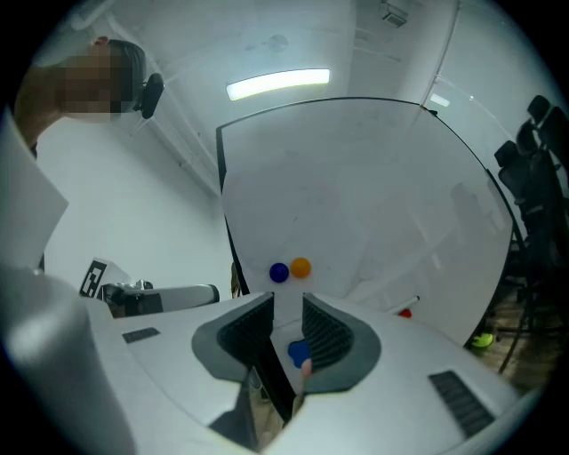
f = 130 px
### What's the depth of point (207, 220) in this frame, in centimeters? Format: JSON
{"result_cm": 244.8}

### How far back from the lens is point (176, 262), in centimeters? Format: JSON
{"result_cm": 134.6}

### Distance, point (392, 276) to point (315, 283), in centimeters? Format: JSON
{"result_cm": 12.9}

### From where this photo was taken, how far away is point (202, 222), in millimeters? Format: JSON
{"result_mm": 2244}

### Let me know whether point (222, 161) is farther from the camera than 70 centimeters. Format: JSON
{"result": false}

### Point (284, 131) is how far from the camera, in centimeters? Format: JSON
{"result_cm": 33.7}

